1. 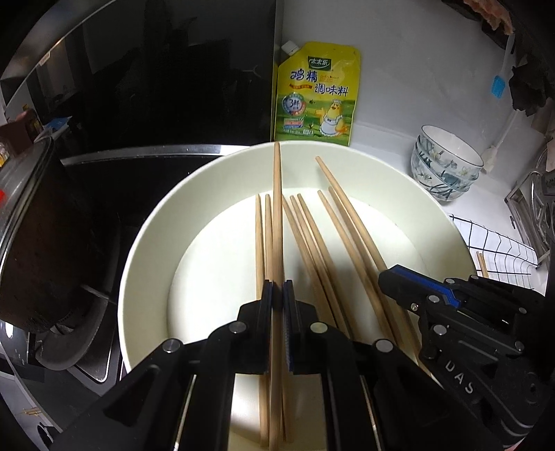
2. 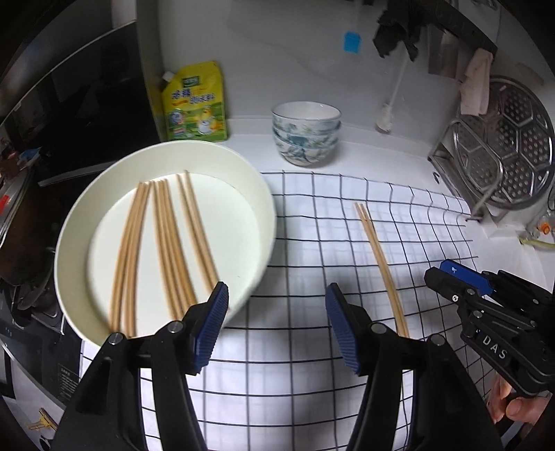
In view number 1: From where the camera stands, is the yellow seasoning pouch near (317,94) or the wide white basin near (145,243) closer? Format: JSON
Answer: {"estimate": "wide white basin"}
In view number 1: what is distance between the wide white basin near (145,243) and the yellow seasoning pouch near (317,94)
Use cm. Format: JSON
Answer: {"estimate_cm": 29.8}
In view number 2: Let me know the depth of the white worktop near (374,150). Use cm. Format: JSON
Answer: {"estimate_cm": 44.2}
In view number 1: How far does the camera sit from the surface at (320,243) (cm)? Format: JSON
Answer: {"estimate_cm": 19.5}
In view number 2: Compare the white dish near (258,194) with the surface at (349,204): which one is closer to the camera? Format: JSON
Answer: {"estimate": "white dish near (258,194)"}
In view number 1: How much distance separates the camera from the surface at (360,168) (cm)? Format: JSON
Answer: {"estimate_cm": 20.4}
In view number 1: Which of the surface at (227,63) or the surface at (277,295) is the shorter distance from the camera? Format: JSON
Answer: {"estimate": "surface at (277,295)"}
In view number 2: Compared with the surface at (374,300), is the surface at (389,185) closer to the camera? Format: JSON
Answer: {"estimate": false}
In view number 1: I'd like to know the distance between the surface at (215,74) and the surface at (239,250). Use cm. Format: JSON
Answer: {"estimate_cm": 21.9}
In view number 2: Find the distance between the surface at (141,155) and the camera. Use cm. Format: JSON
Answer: {"estimate_cm": 26.4}
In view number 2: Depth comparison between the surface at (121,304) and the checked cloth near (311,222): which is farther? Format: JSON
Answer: {"estimate": "checked cloth near (311,222)"}
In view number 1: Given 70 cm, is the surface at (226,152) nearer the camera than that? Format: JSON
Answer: {"estimate": true}
